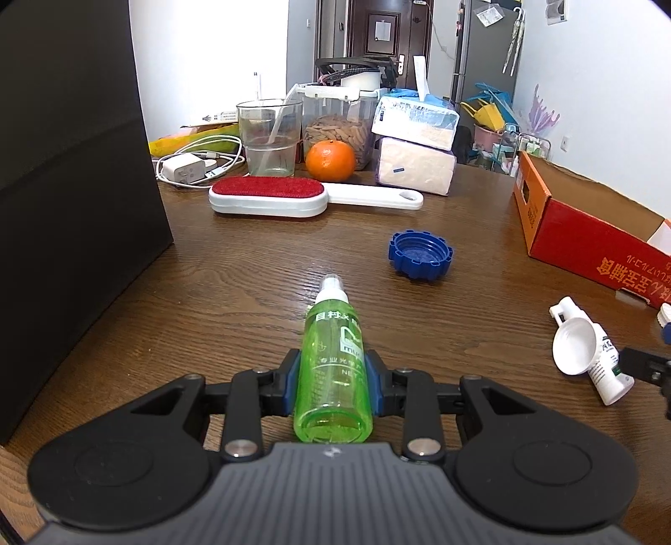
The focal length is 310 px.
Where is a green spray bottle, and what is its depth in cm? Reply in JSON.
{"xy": [331, 411], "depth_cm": 10.3}
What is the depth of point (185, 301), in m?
0.222
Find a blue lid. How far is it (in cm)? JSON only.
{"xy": [430, 260], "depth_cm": 25.8}
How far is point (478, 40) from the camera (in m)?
1.986
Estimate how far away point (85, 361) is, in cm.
16.7
